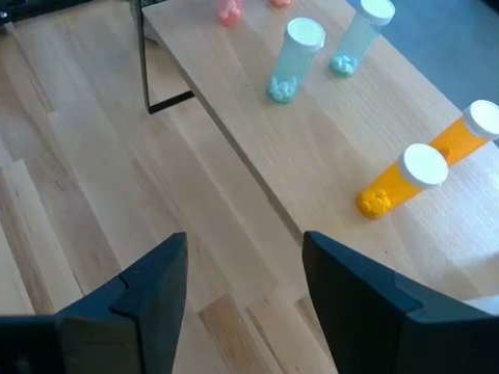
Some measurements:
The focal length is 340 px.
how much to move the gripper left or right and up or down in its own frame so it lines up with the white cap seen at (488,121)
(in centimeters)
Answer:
You'd move 15.6 cm to the right and 2.2 cm up.
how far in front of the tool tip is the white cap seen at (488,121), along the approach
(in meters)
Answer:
0.112 m in the pointing direction.
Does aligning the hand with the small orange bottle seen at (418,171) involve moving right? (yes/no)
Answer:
Yes.
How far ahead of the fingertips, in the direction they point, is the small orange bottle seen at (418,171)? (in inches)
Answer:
Estimated 3.2 in.
